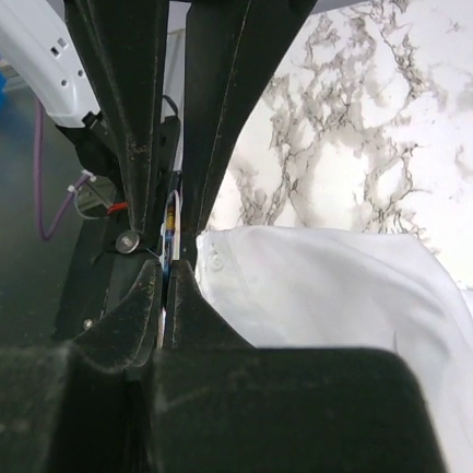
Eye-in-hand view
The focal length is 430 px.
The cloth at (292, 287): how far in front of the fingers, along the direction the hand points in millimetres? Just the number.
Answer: 54
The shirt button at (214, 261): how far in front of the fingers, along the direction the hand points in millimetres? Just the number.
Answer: 69
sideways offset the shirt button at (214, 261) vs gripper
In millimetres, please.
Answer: right by 23
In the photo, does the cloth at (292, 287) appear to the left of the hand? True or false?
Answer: False.
